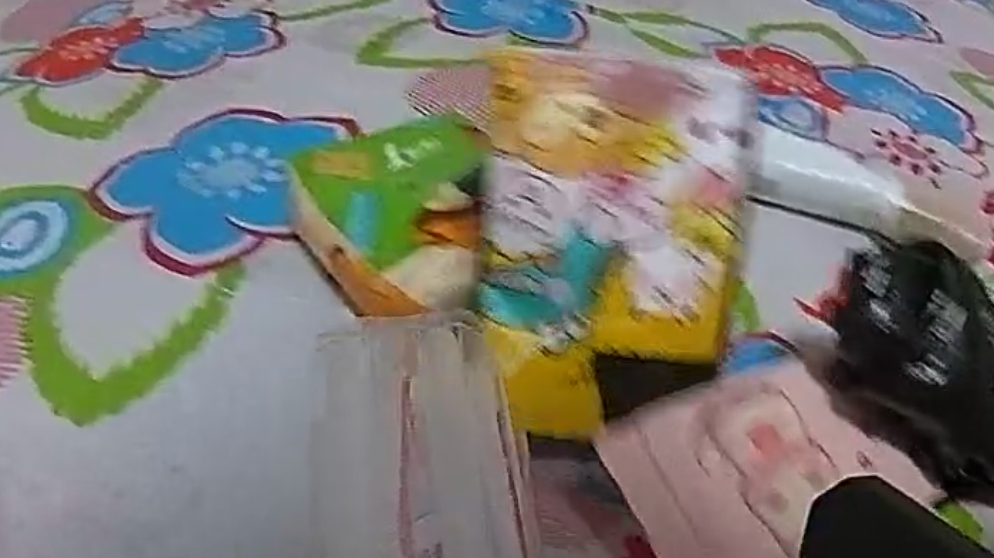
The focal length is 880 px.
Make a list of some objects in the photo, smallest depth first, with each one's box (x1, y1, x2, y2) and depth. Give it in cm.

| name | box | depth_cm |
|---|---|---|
| green packet | [291, 116, 487, 317] | 20.8 |
| white tube | [753, 125, 990, 263] | 24.5 |

